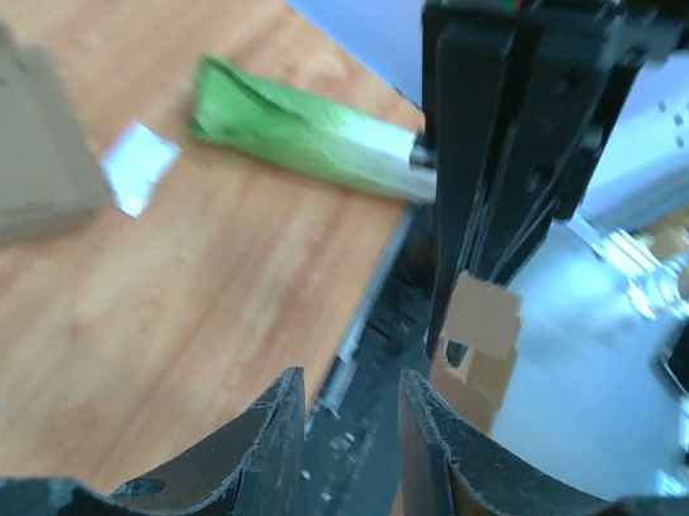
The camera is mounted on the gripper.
**To move the box at [483, 326] toward the frame edge it is already nearest, should the wrist yaw left or right?**
left

**Hooking the box at [483, 326] and towing it rightward across the picture would take it which way, away from the centre or toward the centre?**
away from the centre

